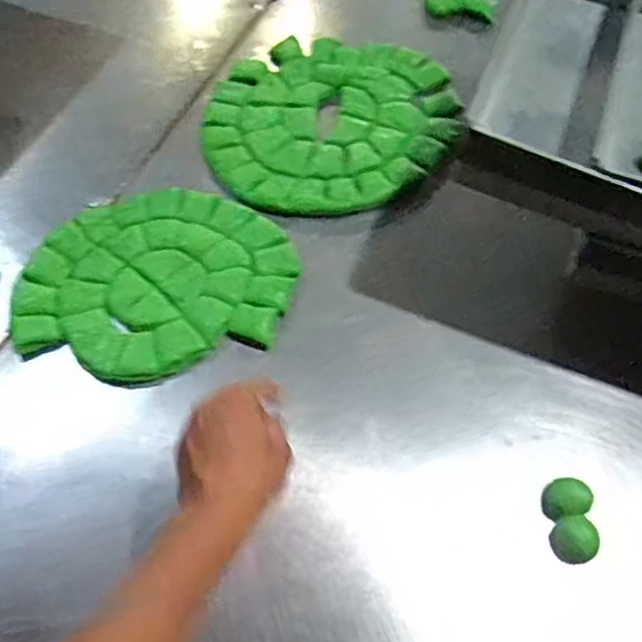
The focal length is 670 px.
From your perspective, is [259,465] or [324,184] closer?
[259,465]

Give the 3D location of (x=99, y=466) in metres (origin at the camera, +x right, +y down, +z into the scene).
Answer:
(-0.189, 0.125, 0.575)

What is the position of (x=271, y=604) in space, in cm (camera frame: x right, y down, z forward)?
(-3.8, 21.8, 51.7)

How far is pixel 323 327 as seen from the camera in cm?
66.5

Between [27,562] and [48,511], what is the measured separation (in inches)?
1.68

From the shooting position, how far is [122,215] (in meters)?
0.722

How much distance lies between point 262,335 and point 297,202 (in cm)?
17.0

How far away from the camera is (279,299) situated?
0.661 m

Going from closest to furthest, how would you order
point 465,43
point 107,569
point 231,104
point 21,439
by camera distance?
point 107,569
point 21,439
point 231,104
point 465,43

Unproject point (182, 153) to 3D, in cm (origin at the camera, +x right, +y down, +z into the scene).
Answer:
(-16.5, -19.9, 79.7)

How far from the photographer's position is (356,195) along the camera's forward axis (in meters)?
0.733

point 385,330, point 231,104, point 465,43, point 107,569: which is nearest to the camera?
point 107,569

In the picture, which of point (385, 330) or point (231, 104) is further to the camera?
point (231, 104)

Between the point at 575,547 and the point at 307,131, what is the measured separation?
532 mm

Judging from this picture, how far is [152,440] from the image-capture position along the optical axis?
22.85 inches

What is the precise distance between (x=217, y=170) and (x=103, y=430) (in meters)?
0.321

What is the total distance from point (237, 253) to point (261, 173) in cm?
11.6

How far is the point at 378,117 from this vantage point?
2.624ft

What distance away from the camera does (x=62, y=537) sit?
0.543 meters

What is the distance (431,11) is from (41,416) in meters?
0.747

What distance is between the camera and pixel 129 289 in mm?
668

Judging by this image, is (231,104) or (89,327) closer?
(89,327)

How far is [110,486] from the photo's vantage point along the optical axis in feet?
1.848
